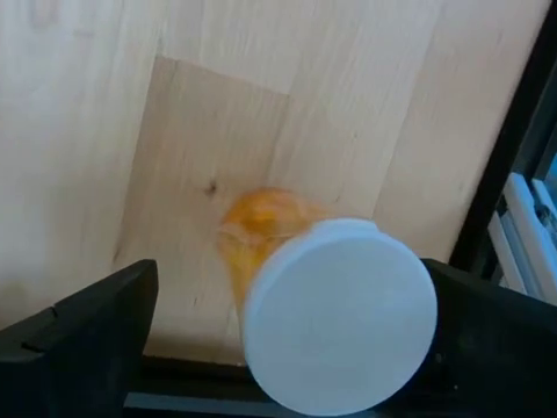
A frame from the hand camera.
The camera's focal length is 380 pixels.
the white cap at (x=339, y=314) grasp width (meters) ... 0.05
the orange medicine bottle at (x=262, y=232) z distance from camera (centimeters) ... 12
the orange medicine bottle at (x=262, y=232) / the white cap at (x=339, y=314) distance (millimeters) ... 44
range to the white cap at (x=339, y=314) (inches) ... 3
